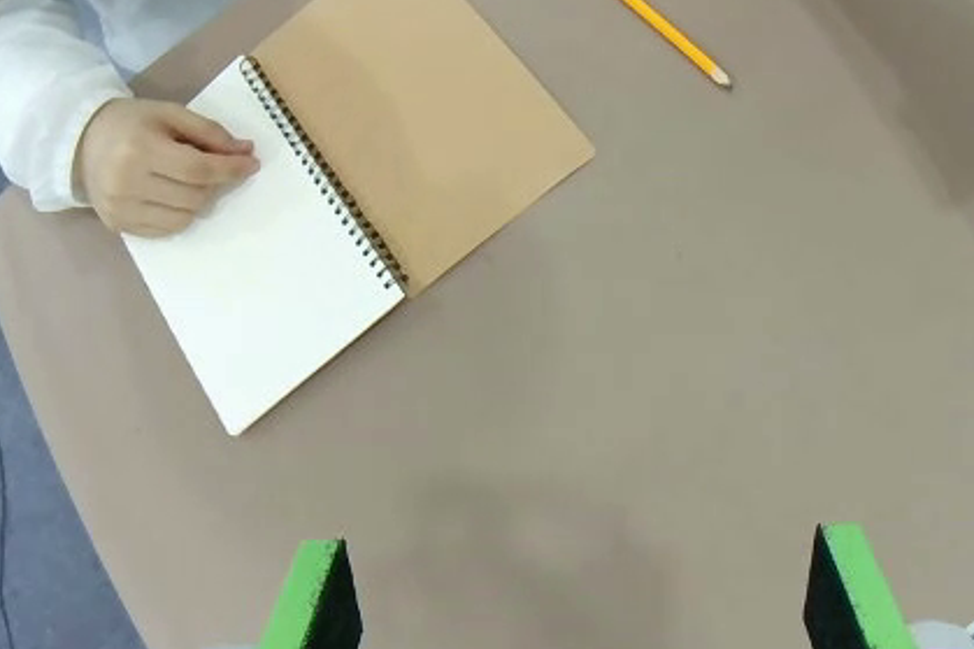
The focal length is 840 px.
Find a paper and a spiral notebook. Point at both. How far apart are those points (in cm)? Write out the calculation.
Paper: at (268, 289), depth ≈ 50.4 cm
Spiral notebook: at (403, 133), depth ≈ 50.9 cm
Difference across the image ≈ 12.7 cm
Depth difference = 50.9 - 50.4 = 0.5 cm
Distance = sqrt(difference across the image^2 + depth difference^2) = sqrt(12.7^2 + 0.5^2) = 12.7 cm
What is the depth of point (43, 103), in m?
0.477
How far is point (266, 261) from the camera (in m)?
0.506
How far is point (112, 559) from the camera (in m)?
0.501
